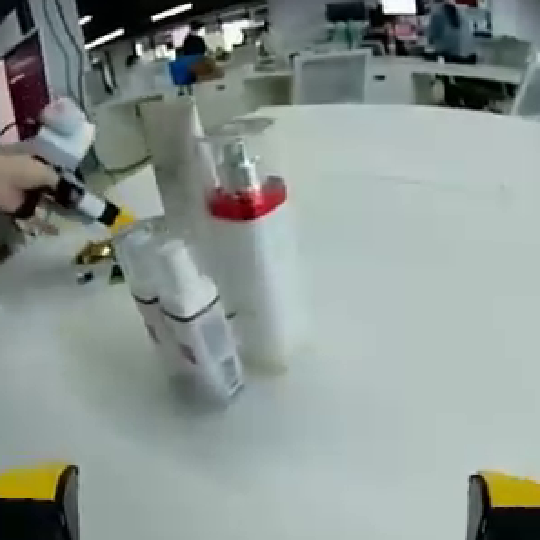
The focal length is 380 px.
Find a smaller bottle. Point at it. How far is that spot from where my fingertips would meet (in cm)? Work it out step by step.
Where the fingertips would meet: at (289, 451), depth ≈ 12.8 cm
Smaller bottle: at (188, 293), depth ≈ 19.9 cm
Ahead = object depth − fingertip depth = 19.9 − 12.8 = 7.1 cm
Right of the fingertips ≈ -4.8 cm
Down from the fingertips ≈ -5.6 cm
Distance = √(ahead² + right² + down²) = √(7.1² + (-4.8)² + (-5.6)²) = 10.2 cm
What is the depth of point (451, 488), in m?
0.174
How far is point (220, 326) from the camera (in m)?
0.220
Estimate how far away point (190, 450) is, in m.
0.228
